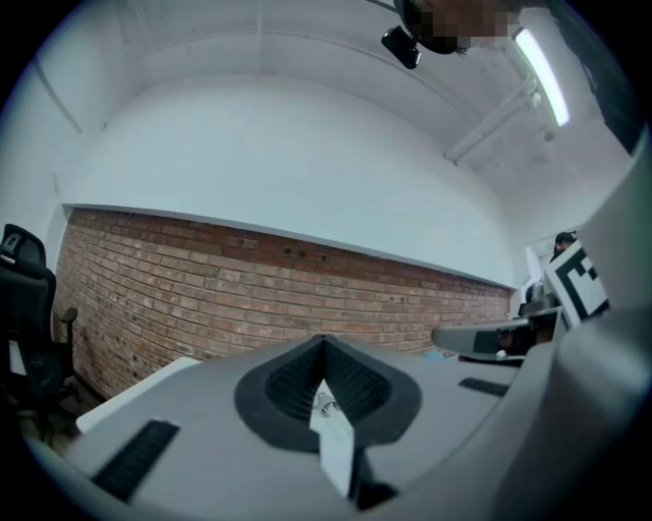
Measured from the camera, the closer of the spot at (336, 282) and the spot at (467, 292) is the spot at (336, 282).
By my estimate, the spot at (394, 250) is 77.5cm from the camera.
The depth gap between the spot at (267, 236) and the farther spot at (446, 207) is 26.1cm.
The distance from the camera to the spot at (401, 277) is 91.9cm.
